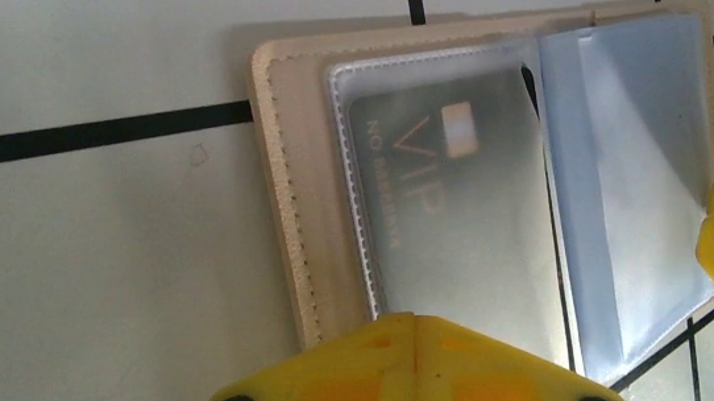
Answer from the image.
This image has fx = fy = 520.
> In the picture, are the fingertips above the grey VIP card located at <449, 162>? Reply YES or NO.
NO.
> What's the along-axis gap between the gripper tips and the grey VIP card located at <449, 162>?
Around 3.2 centimeters to go.
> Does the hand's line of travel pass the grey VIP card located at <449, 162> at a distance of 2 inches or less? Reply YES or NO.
YES
